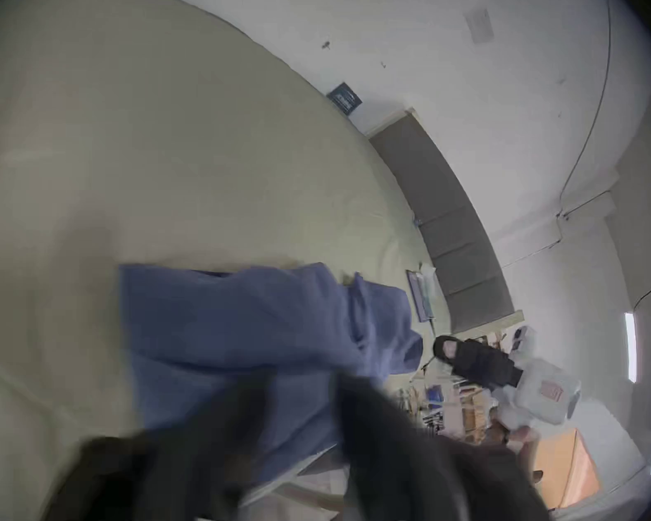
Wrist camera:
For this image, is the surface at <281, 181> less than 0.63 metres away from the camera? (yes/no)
Yes.

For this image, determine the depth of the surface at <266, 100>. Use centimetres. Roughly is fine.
About 39 centimetres from the camera.

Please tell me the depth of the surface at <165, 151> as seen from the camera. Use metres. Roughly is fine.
Roughly 0.17 metres from the viewpoint.

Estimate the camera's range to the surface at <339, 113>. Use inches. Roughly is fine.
That's 37 inches.

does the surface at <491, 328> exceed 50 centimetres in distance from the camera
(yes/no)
Yes.

